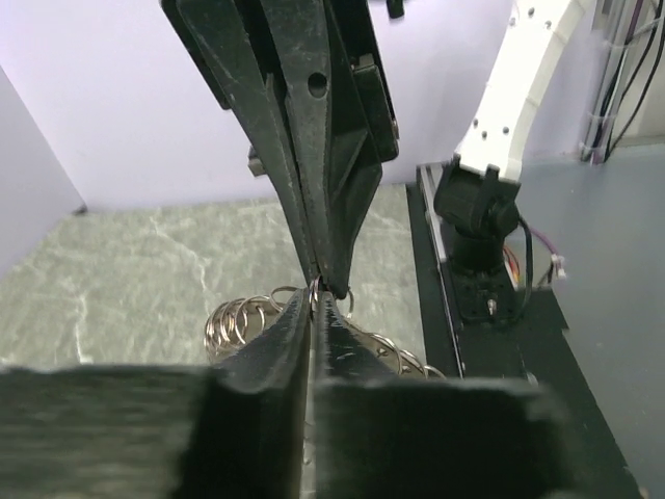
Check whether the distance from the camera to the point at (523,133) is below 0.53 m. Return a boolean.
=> True
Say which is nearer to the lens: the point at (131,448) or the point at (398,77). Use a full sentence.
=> Of the two, the point at (131,448) and the point at (398,77), the one nearest the camera is the point at (131,448).
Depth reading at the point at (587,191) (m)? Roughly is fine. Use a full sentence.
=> The point at (587,191) has a depth from the camera of 0.64 m.
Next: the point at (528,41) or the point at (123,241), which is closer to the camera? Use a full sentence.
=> Weighing the point at (528,41) against the point at (123,241) for camera distance, the nearer is the point at (528,41).
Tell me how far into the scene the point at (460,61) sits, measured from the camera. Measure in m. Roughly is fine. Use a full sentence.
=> The distance from the camera to the point at (460,61) comes out to 0.66 m.
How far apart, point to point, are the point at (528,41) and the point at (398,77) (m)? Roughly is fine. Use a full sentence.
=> A straight line from the point at (528,41) to the point at (398,77) would be 0.31 m long.
